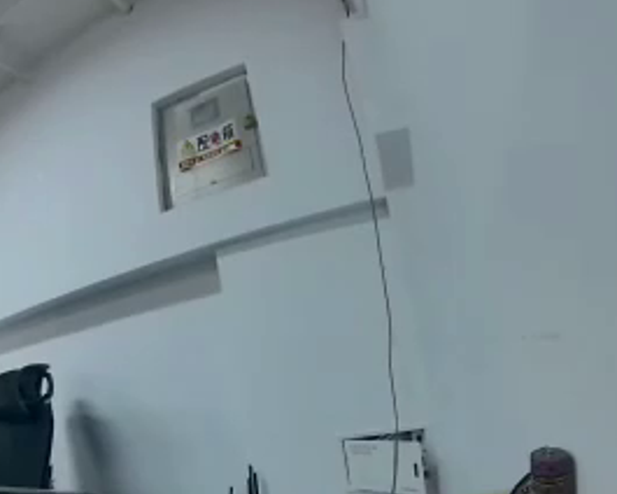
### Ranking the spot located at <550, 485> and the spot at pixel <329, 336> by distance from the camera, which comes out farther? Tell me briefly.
The spot at pixel <329, 336> is the more distant one.

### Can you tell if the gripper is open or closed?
No, the gripper jaws aren't clearly visible in this shot, so I can't tell.

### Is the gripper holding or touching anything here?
I can't see the gripper clearly in this view, so there's no sign of it holding anything.

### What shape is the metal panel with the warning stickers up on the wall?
Rectangular

